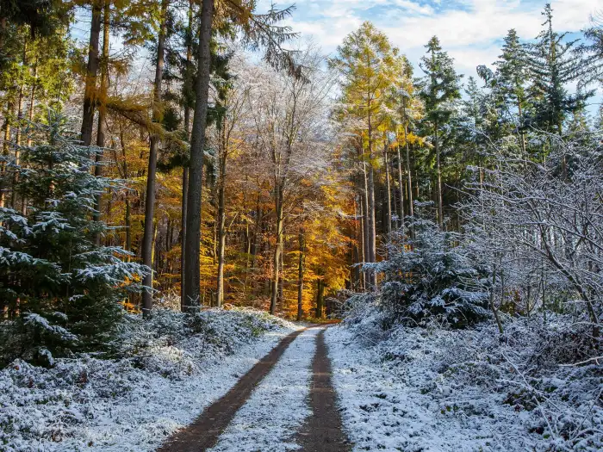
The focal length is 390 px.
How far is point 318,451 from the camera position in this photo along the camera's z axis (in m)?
4.68

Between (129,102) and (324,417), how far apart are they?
10026mm

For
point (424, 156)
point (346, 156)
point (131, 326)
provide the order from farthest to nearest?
point (424, 156), point (346, 156), point (131, 326)

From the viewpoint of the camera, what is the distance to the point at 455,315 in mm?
11398

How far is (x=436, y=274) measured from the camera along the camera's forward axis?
39.2 feet

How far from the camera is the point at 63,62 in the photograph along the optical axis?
15.4 meters

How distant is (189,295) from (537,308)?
9.45 metres

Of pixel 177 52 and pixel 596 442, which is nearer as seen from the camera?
pixel 596 442

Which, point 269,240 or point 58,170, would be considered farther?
point 269,240

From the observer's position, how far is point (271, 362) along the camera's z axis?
36.0ft

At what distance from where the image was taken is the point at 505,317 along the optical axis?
1011 cm

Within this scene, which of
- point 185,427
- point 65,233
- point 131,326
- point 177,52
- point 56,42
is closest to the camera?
point 185,427

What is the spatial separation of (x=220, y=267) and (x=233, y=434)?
16682mm

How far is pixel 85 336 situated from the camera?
7.95 metres

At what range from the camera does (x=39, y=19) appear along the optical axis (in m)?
9.46

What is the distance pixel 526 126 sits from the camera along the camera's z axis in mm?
25672

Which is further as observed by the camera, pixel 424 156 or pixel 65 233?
pixel 424 156

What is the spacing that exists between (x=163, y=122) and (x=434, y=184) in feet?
93.5

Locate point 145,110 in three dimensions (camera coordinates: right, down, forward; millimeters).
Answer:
(-4713, -3480, 11641)

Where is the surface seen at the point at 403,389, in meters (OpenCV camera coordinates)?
(1.93, 3.10, 7.31)

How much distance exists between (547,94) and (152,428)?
28593mm

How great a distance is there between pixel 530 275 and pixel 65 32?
1705 cm

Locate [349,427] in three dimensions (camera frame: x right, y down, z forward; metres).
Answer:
(0.68, 2.87, 5.49)
